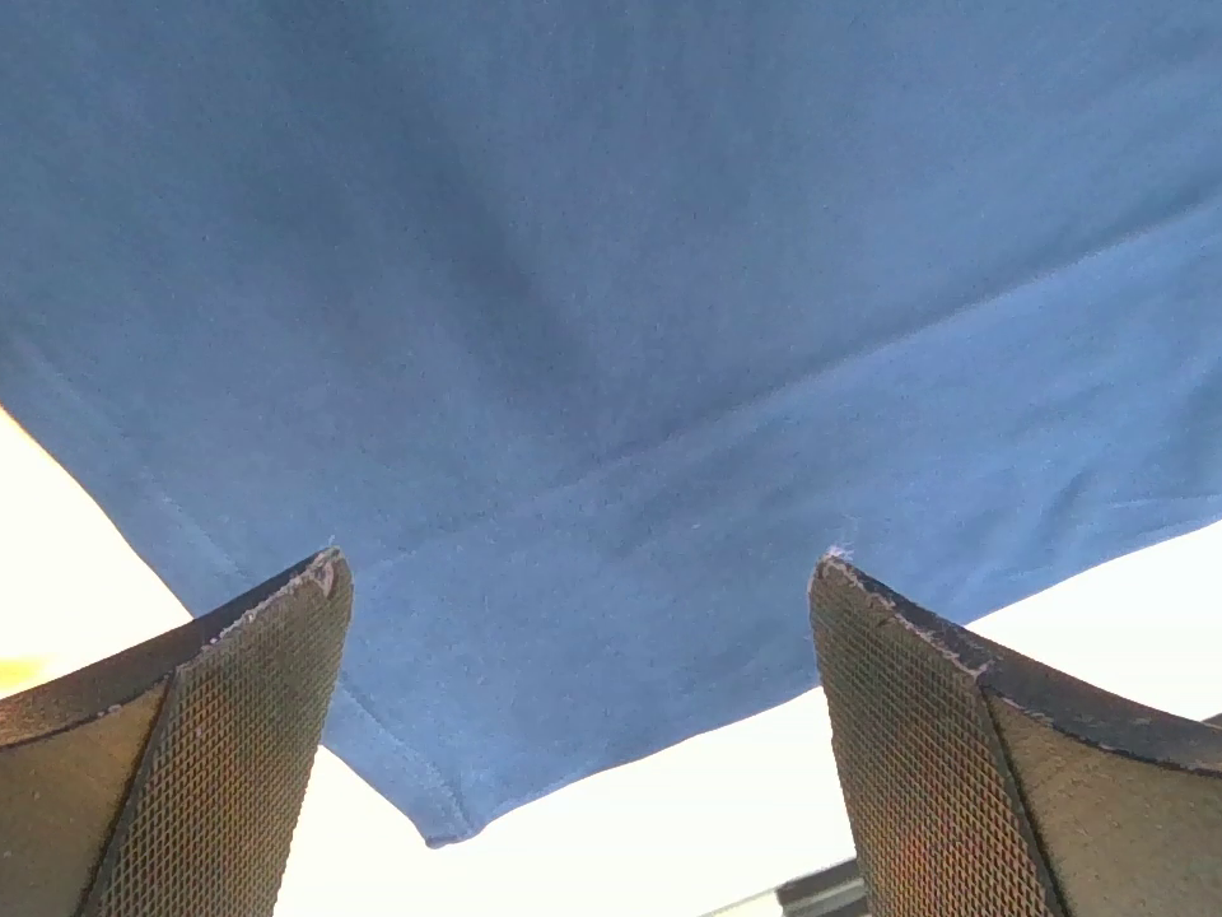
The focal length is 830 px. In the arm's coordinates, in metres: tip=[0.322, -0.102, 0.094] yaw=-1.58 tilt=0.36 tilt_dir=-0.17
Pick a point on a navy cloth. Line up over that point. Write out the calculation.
Navy cloth: pixel (583, 301)
Spot straight below the gripper: (561, 380)
Gap right in the image ≈ 0.006 m
Gap up in the image ≈ 0.022 m
Image right, in the arm's axes = (cos(yaw), sin(yaw)) = (cos(-1.58), sin(-1.58)) = (-0.009, -1.000)
Image up, in the arm's axes = (-sin(yaw), cos(yaw)) = (1.000, -0.009)
Move = gap right * image right + gap up * image up = 0.006 * (-0.009, -1.000) + 0.022 * (1.000, -0.009) = (0.022, -0.006) m
Goal = tip + move = (0.322, -0.102) + (0.022, -0.006) = (0.344, -0.108) m
Length of the move = sqrt(0.022^2 + (-0.006)^2) = 0.023 m
Lined up already (within 0.02 m)? 0.023 >= 0.02, so no
